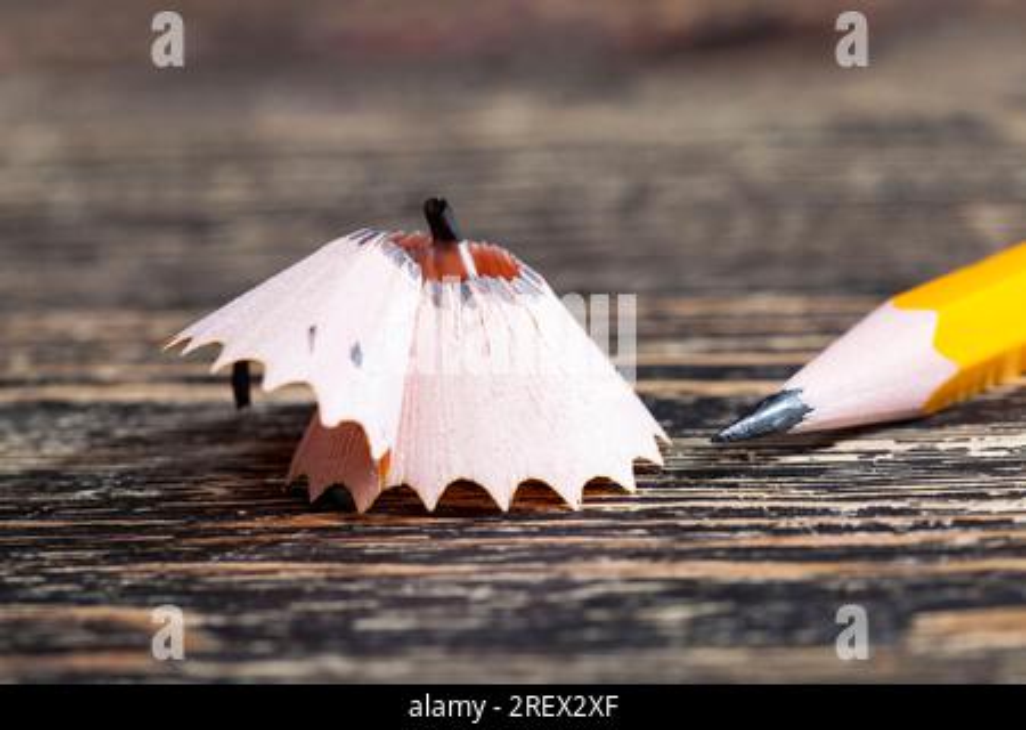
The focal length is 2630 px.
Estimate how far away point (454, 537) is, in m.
0.151
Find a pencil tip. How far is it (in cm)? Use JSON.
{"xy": [767, 418], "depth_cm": 16.0}
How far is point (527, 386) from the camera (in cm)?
15.4
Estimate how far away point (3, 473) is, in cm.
16.5
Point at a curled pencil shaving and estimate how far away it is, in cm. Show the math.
Location: (434, 370)
Edge pixels: (224, 306), (666, 439)
Size in the image = √((666 - 224)² + (439 - 306)²) = 462 px
True size ≈ 2.7 cm
Distance = focal length × true size / size in the image = 2630 × 2.7 / 462 = 15.4 cm
